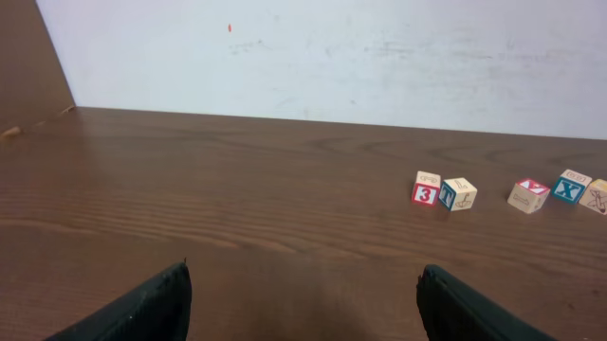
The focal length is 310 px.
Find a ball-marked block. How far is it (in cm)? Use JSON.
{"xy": [424, 197], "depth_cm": 40.2}
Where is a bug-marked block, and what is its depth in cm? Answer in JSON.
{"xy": [529, 192], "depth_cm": 38.2}
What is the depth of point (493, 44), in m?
0.520
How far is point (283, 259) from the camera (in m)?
0.320
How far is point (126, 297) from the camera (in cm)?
6.9
